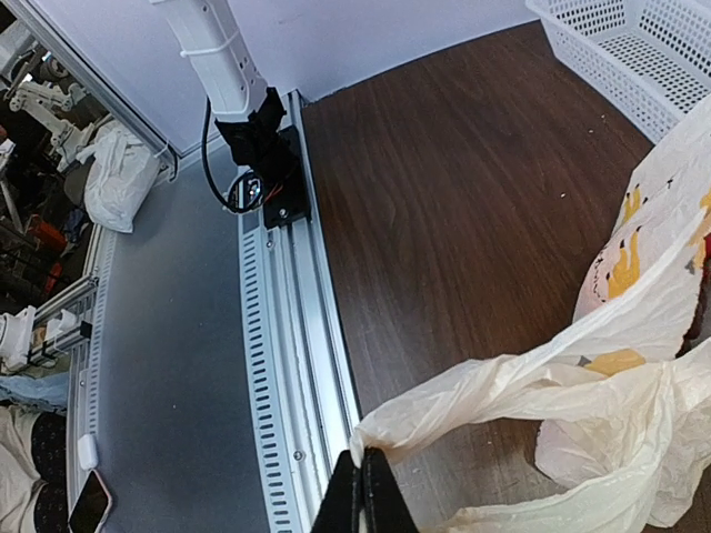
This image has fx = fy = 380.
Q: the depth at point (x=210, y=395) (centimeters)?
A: 43.0 centimeters from the camera.
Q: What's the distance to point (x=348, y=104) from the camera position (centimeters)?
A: Somewhere near 58.5 centimeters.
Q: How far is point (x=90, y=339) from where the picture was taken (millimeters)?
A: Estimated at 580 millimeters.
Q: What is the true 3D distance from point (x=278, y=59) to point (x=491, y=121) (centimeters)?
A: Estimated: 38.5 centimeters.
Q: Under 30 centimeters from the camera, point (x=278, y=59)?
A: No
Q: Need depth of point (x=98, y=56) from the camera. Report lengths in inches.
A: Close to 19.0 inches.
